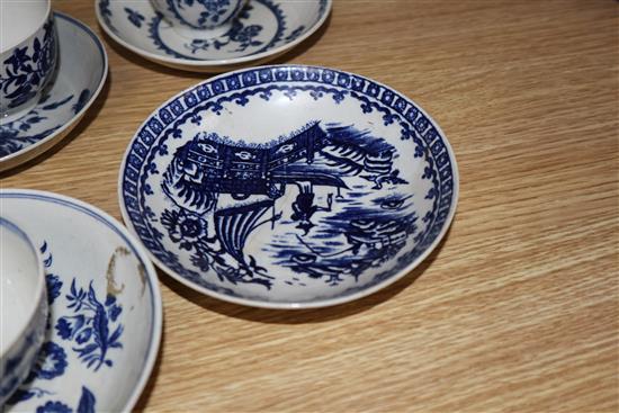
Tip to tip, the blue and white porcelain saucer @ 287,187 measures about 12.5 centimeters.
